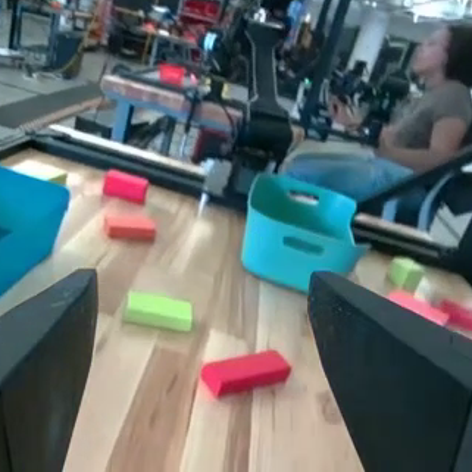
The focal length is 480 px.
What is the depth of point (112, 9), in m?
4.51
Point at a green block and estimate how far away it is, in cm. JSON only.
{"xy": [155, 310], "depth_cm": 43.0}
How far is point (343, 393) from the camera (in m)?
0.09
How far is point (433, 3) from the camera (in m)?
3.54
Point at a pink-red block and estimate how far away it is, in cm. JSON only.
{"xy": [233, 375], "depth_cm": 37.3}
